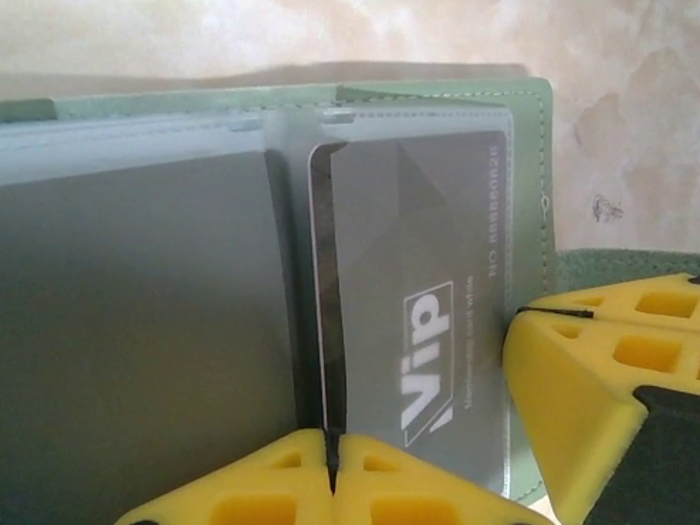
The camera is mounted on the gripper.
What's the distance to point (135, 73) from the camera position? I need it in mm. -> 80
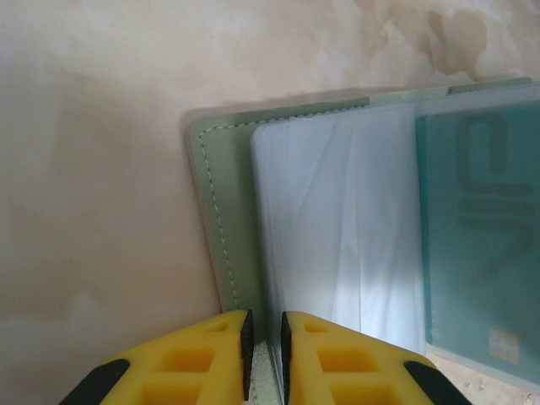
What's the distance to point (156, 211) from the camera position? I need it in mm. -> 80
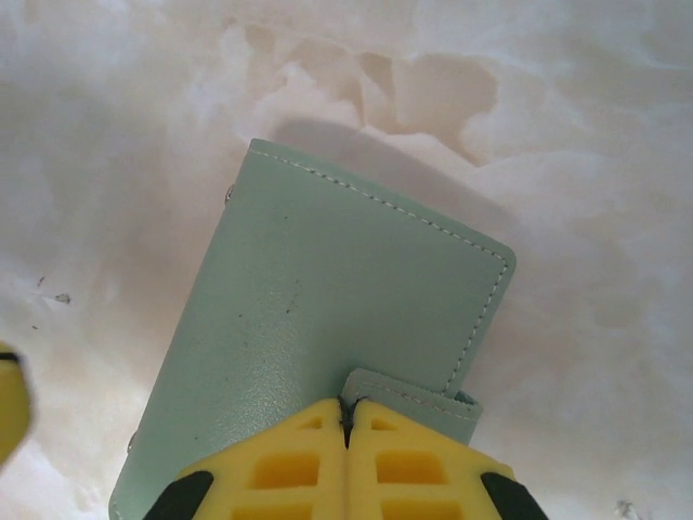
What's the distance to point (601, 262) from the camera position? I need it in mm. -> 115
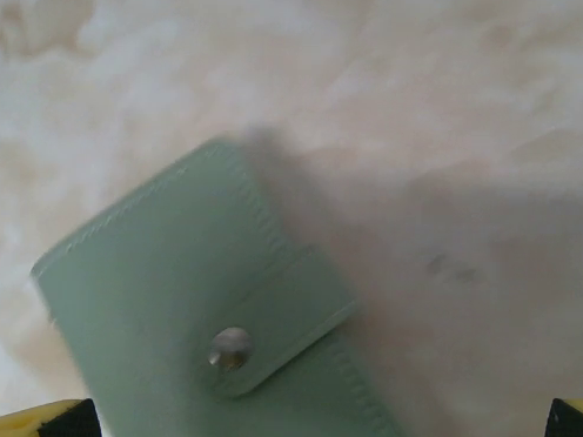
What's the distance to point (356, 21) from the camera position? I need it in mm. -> 143
